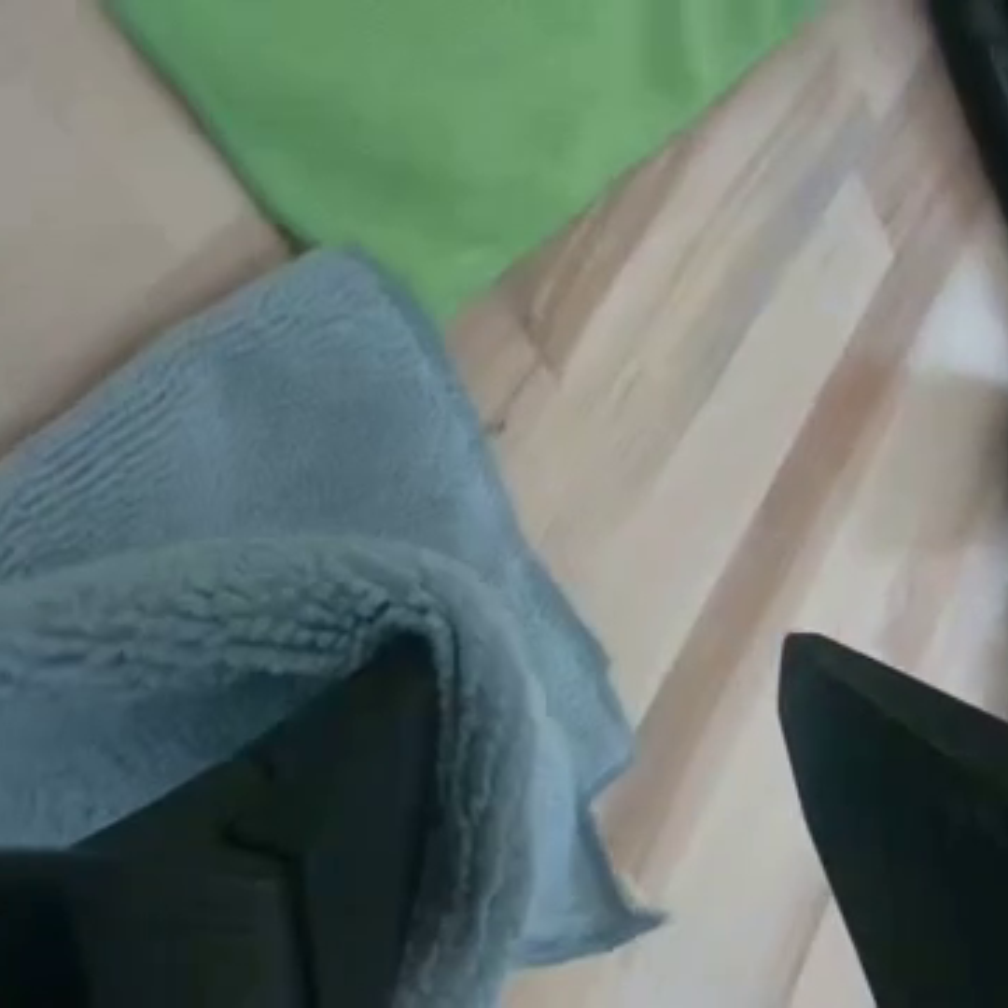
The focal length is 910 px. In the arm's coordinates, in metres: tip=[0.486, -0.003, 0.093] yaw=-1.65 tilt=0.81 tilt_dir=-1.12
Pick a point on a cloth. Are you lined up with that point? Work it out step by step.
Cloth: pixel (247, 519)
Where the gripper would land if lowered vertically: (234, 603)
Gap right in the image ≈ -0.004 m
Gap up in the image ≈ 0.018 m
Image right, in the arm's axes = (cos(yaw), sin(yaw)) = (cos(-1.65), sin(-1.65)) = (-0.079, -0.997)
Image up, in the arm's axes = (-sin(yaw), cos(yaw)) = (0.997, -0.079)
Move = gap right * image right + gap up * image up = -0.004 * (-0.079, -0.997) + 0.018 * (0.997, -0.079) = (0.018, 0.003) m
New position = tip + move = (0.486, -0.003) + (0.018, 0.003) = (0.504, 0.000) m
Distance to move = sqrt(0.018^2 + 0.003^2) = 0.018 m
Lined up (within 0.02 m)? 0.018 < 0.02, so yes
